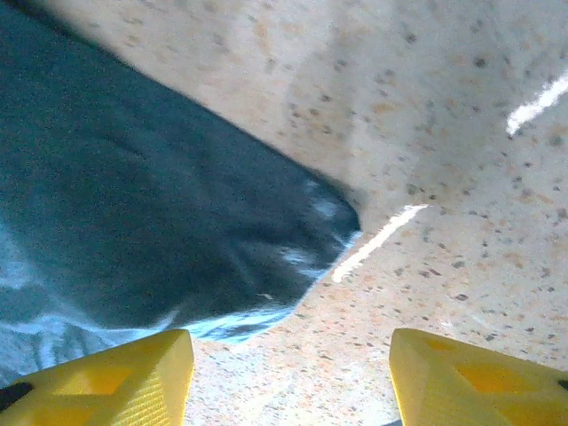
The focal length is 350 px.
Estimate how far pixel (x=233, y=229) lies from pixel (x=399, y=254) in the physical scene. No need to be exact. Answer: Somewhere around 6 centimeters.
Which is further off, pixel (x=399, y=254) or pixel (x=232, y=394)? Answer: It's pixel (x=232, y=394).
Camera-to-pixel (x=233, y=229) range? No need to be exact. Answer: 12 centimeters or so.
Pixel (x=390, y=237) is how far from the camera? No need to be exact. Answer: Somewhere near 12 centimeters.
